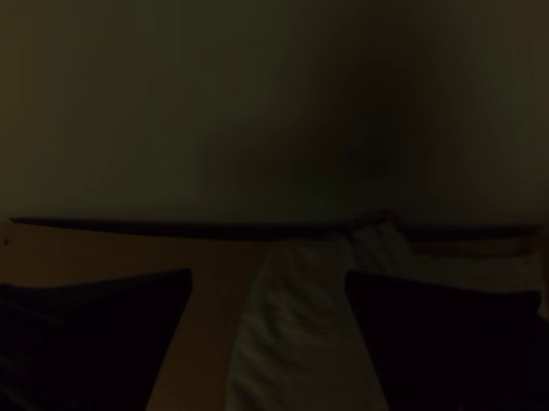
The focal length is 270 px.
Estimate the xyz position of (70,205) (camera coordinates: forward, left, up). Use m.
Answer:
(0.239, 0.236, 0.000)

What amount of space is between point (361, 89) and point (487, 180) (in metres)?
0.26

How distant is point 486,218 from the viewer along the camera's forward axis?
371mm

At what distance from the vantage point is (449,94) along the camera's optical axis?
17.3 cm

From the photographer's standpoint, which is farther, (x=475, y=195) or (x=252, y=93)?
(x=475, y=195)

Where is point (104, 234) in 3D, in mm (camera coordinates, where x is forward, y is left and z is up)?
(263, 200, -34)

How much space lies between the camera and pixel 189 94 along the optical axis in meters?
0.16

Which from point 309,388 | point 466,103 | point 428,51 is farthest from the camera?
point 309,388

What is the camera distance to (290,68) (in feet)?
0.51

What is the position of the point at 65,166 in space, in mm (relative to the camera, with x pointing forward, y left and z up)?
(191, 199, 38)

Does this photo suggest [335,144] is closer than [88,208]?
Yes

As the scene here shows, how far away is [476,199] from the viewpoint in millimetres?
313

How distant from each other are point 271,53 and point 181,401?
28.8cm

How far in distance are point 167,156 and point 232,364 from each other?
0.20m

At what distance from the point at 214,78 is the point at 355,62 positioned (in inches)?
3.72

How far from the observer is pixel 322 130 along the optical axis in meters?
0.20

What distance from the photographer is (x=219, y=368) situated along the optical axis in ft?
0.68

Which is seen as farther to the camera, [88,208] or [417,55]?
[88,208]

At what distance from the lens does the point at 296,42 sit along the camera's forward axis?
0.14 meters

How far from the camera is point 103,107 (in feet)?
0.51

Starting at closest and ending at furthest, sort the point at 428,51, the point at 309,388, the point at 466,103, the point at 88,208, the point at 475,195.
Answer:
1. the point at 428,51
2. the point at 466,103
3. the point at 309,388
4. the point at 88,208
5. the point at 475,195

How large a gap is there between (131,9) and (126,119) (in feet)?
0.28

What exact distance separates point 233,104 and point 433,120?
0.17 m
